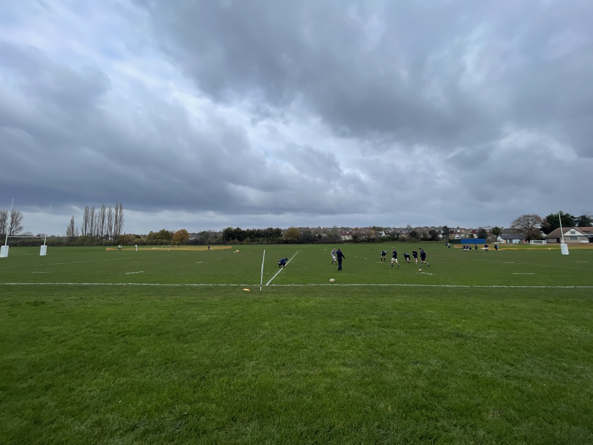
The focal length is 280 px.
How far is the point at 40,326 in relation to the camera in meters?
6.19

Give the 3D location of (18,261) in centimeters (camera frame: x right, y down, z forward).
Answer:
(-2888, 403, 2861)

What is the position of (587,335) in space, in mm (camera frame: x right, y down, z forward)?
(5946, 2303, 5613)

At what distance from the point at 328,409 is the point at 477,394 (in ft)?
6.35

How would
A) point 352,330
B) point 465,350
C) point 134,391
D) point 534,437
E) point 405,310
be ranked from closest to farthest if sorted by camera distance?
point 534,437 → point 134,391 → point 465,350 → point 352,330 → point 405,310

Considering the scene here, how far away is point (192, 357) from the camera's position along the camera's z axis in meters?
4.60

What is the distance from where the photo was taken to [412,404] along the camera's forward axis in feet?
10.8

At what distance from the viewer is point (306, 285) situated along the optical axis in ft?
42.8

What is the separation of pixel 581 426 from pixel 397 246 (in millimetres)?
79147

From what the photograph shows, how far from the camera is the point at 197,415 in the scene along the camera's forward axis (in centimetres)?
310

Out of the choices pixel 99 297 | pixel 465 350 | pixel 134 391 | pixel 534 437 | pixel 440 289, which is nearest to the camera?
pixel 534 437

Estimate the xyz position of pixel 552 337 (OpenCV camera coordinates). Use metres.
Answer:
(5.11, 2.29, 5.50)

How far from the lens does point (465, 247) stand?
53031 millimetres

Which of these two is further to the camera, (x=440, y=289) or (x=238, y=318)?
(x=440, y=289)

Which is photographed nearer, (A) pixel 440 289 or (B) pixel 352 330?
(B) pixel 352 330

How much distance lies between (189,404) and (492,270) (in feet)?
71.5

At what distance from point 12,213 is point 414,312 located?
92.5 meters

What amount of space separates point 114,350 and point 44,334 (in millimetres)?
2155

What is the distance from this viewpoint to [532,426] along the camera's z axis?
292 centimetres

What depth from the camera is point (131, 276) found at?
55.2 ft

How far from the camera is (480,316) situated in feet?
23.1

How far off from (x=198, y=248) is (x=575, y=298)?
243ft

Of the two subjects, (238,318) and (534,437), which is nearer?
(534,437)
